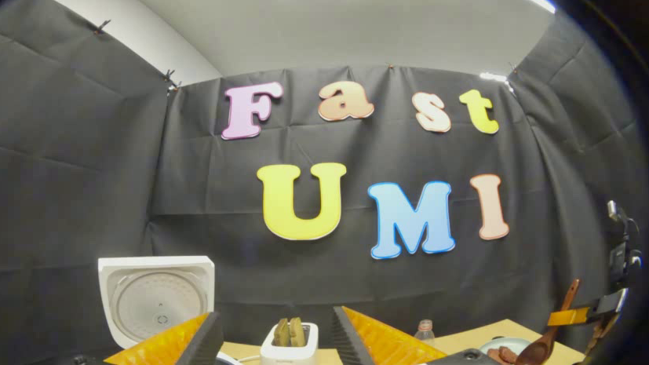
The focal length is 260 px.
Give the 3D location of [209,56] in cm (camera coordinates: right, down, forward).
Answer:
(-152.9, -213.4, 291.2)

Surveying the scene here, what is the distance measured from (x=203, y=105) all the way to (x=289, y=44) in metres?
2.197

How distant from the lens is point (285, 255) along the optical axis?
35.07 inches

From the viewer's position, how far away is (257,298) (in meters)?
0.832

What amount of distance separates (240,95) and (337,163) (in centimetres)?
66.7

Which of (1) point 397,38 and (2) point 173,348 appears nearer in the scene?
(2) point 173,348

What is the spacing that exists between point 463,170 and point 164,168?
4.587 ft

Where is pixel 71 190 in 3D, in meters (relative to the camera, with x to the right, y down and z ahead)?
(-0.881, 0.004, 0.547)

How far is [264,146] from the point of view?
1.054 metres

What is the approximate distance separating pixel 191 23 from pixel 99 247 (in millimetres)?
3138

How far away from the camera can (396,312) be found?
809mm

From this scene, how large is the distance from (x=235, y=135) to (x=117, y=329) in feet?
3.273

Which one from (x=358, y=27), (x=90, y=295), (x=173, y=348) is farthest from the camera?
(x=358, y=27)

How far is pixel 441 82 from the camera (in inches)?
46.55

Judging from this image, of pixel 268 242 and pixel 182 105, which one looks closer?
pixel 268 242

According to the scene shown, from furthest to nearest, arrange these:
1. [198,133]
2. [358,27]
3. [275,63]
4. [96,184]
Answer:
[275,63] → [358,27] → [198,133] → [96,184]

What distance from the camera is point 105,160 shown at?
2.387ft

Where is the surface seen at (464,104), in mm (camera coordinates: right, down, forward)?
(768, -475, 1129)

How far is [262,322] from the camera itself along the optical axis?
80.0 cm

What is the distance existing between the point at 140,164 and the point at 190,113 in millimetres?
420

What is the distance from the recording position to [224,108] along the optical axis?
115.2 cm

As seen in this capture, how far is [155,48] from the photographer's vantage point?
1938 mm

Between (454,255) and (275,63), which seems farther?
(275,63)
